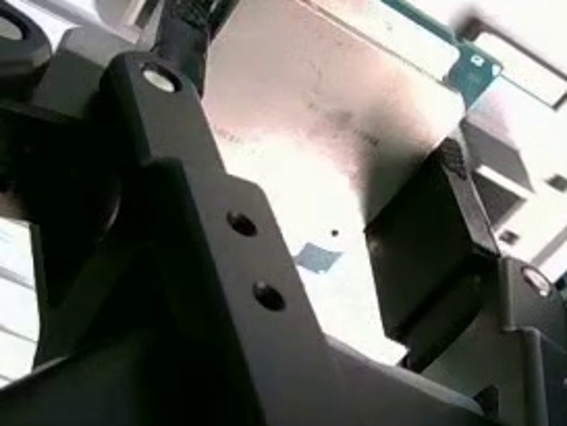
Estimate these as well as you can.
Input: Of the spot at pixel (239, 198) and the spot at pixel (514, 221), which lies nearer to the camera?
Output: spot at pixel (239, 198)
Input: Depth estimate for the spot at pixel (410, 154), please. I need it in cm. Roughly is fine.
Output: 15
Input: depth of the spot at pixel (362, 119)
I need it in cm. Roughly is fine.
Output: 15
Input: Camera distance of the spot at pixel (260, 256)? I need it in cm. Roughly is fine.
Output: 9
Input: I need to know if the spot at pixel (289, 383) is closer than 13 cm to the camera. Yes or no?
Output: yes
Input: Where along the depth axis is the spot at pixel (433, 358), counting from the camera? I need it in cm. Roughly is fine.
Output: 13
